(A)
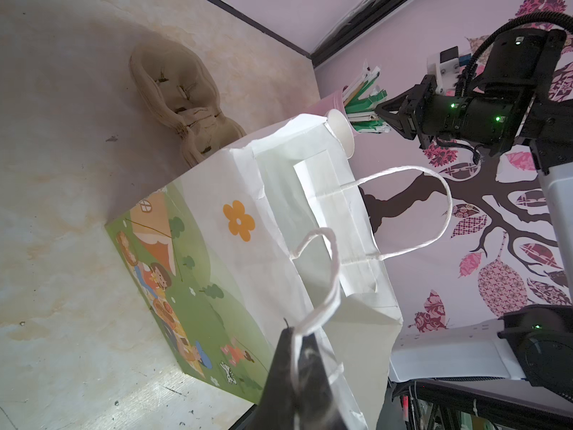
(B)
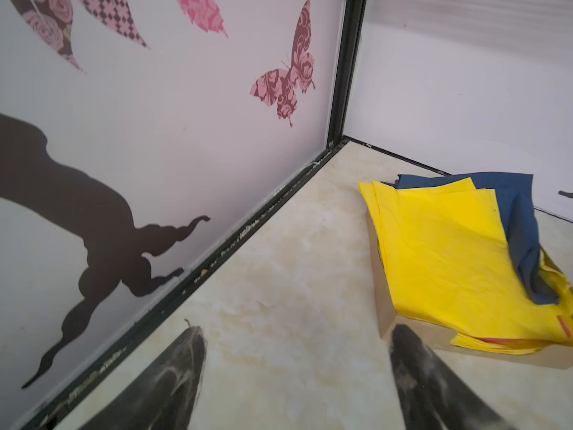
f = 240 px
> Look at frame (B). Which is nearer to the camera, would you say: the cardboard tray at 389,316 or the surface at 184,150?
cardboard tray at 389,316
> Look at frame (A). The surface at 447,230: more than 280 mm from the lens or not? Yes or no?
yes
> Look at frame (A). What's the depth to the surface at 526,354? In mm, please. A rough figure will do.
287
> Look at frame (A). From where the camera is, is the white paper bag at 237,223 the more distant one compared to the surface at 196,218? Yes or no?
no
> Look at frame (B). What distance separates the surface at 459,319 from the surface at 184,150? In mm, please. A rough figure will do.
374
